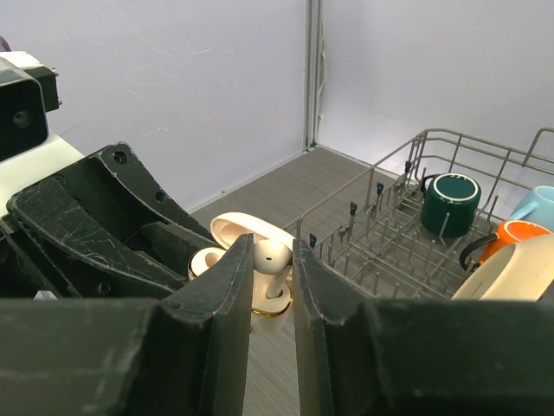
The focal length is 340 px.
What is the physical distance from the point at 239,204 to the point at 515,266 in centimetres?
53.4

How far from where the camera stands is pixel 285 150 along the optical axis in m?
0.96

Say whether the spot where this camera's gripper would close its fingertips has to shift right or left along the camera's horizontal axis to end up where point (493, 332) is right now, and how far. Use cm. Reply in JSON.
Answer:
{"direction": "right", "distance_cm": 2.3}

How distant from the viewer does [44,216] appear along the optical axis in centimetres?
15.3

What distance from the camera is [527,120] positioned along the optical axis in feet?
1.94

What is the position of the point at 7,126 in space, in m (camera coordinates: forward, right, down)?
(0.163, -0.131, -0.039)

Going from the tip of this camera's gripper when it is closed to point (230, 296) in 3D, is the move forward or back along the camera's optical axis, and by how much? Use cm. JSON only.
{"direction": "back", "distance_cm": 6.7}

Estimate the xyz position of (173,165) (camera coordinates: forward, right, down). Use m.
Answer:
(0.731, -0.226, -0.090)

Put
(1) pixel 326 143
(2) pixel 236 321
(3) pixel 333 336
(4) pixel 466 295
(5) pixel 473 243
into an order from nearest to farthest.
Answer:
(3) pixel 333 336, (2) pixel 236 321, (4) pixel 466 295, (5) pixel 473 243, (1) pixel 326 143

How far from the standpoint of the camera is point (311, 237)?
0.49 meters

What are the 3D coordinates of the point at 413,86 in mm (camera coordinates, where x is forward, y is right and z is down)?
(721, 289, -259)

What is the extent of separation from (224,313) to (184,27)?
67.1 cm

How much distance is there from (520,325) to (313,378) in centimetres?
3.8

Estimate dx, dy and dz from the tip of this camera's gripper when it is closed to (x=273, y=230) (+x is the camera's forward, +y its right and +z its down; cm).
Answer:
(1.1, 0.0, -0.7)

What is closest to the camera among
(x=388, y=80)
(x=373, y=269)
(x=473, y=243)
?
(x=473, y=243)

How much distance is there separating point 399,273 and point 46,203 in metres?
0.53

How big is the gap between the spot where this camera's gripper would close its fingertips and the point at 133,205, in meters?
0.09

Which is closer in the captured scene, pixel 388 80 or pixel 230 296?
pixel 230 296

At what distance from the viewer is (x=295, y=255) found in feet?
0.39

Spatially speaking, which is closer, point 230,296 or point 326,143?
point 230,296

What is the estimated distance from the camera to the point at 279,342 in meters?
0.49

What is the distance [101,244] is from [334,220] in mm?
572

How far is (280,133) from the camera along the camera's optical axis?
918 mm

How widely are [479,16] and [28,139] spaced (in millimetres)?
689

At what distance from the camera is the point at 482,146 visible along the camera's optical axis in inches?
25.82

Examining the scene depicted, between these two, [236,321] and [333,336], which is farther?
[236,321]

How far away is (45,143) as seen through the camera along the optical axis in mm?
188
